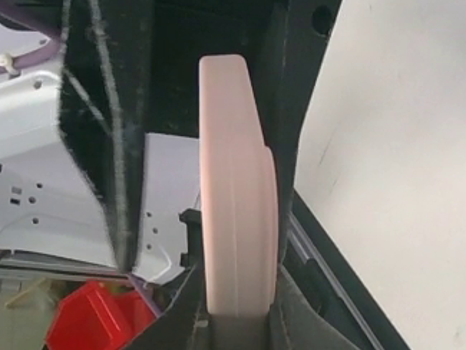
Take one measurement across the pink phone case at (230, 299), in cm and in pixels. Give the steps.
Actual size ≈ 1.3 cm
Endpoints: (206, 301), (273, 298)
Size in pixels = √((273 − 206)² + (301 − 298)²) = 67 px
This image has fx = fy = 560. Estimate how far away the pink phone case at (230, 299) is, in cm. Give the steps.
Distance from the camera = focal length × actual size ÷ size in pixels = 560 × 1.3 ÷ 67 = 10.9 cm
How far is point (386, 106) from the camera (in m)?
0.534
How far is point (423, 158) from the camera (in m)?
0.479
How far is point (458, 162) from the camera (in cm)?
44.3
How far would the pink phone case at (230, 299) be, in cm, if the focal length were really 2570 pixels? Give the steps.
Distance from the camera = focal length × actual size ÷ size in pixels = 2570 × 1.3 ÷ 67 = 49.9 cm
